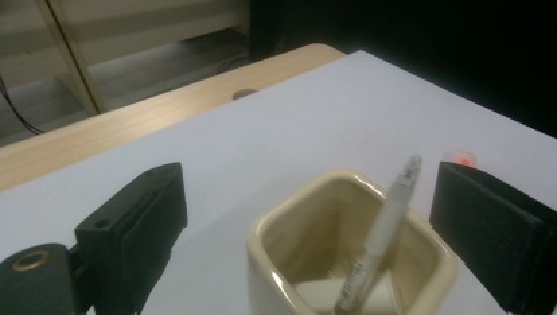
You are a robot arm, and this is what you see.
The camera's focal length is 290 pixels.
Camera-to-point (396, 167) range? Use a full sentence.
The z-distance from the camera to point (396, 167) is 1 foot.

the camera and point (62, 93) less than 10 feet apart? (yes/no)
Yes.

What's the depth of point (534, 163) in this frame? Use a full sentence.
The z-distance from the camera to point (534, 163) is 1 foot.

When you look at this photo, can you tell me which of the two, point (140, 57) or point (11, 89), is positioned farther away from the camera that took it? Use a full sentence.
Of point (140, 57) and point (11, 89), the one farther from the camera is point (140, 57).

Which sits closer to the camera, point (137, 74) or point (299, 253), in this frame? Use a full sentence.
Of the two, point (137, 74) and point (299, 253), the one nearest the camera is point (299, 253).

Determine the distance from point (299, 253) to point (137, 74). Use a full sentence.
The Euclidean distance from point (299, 253) to point (137, 74) measures 6 feet.

